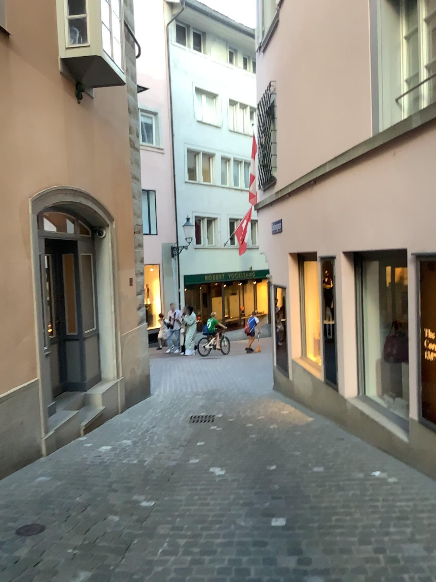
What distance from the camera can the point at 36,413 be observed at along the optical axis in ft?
15.5

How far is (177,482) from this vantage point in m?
4.09

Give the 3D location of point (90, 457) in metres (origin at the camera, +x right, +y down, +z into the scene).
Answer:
(-1.26, 1.72, 4.84)

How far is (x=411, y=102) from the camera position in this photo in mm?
4273

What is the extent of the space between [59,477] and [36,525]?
39.7 inches

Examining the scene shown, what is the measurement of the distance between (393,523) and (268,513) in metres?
0.82

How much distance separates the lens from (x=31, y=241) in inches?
187

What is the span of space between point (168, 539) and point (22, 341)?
2.46 metres

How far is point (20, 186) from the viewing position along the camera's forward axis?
15.5ft

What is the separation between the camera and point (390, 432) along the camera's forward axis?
4770 mm

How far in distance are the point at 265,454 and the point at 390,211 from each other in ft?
8.51

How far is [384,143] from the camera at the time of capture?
434 cm

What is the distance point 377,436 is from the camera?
4891 mm

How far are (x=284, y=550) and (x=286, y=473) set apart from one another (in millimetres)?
1372

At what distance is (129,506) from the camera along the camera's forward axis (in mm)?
3564

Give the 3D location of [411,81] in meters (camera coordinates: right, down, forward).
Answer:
(1.72, -1.80, 4.30)

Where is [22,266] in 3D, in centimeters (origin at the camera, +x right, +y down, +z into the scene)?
(-185, -18, 461)
